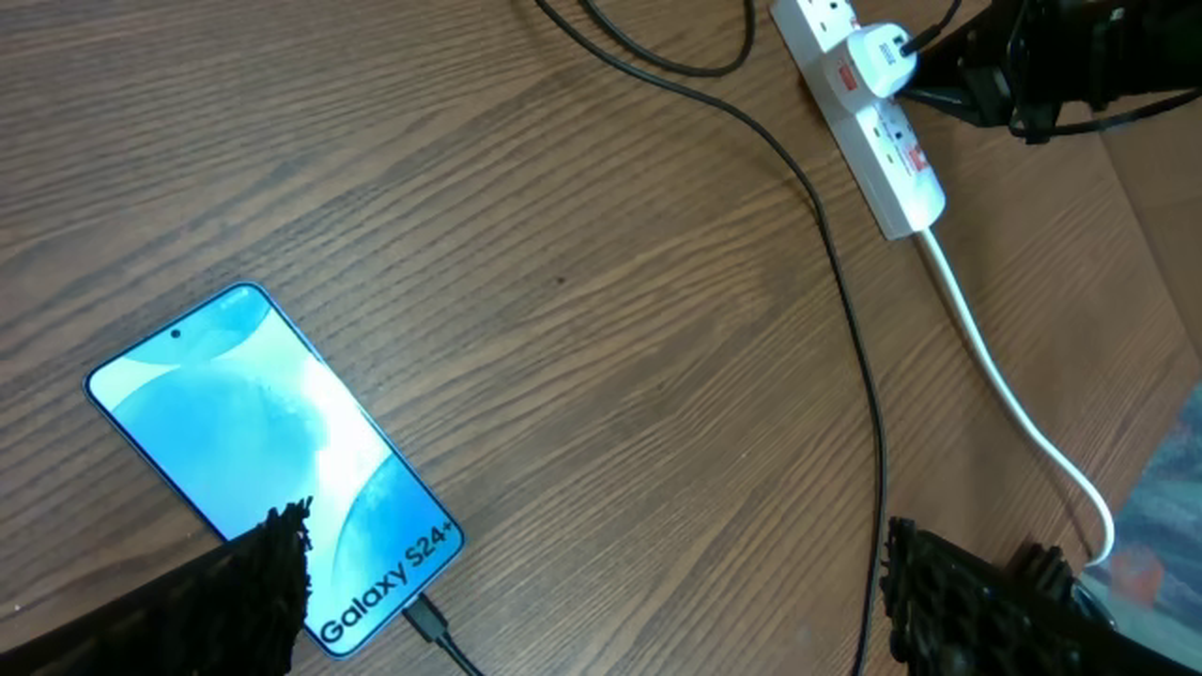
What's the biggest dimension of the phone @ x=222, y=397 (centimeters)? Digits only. 15.6
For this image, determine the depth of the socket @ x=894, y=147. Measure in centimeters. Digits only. 45.7
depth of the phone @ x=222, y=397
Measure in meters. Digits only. 0.254
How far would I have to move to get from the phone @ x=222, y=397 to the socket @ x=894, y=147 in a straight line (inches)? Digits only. 18.2
